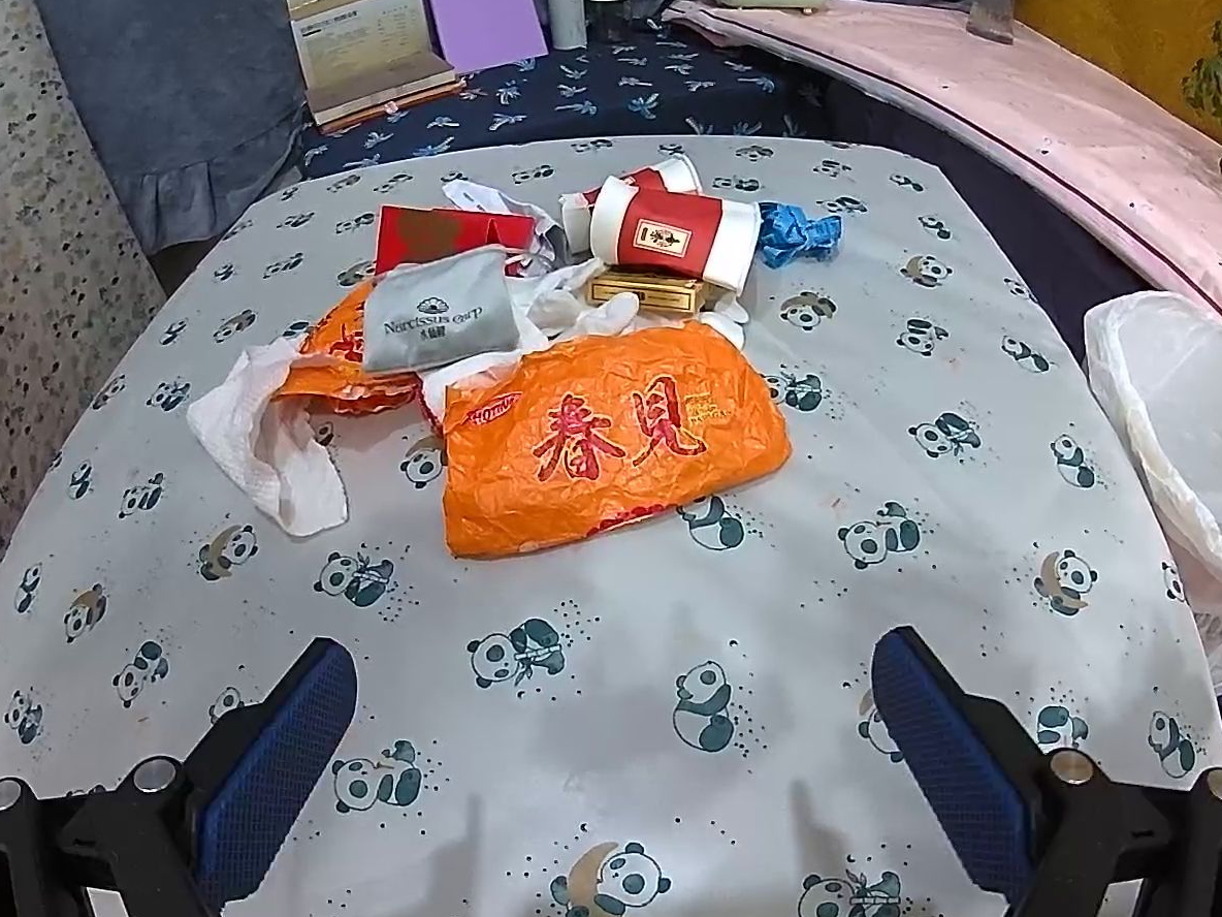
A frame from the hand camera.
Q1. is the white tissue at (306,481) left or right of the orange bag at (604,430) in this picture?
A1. Left.

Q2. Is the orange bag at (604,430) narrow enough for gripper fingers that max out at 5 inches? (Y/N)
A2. Y.

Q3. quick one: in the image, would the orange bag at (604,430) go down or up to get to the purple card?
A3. Up.

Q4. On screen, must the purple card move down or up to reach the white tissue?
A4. Down.

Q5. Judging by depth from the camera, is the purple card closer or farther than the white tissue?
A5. Farther.

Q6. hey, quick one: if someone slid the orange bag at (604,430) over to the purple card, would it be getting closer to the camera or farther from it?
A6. Farther.

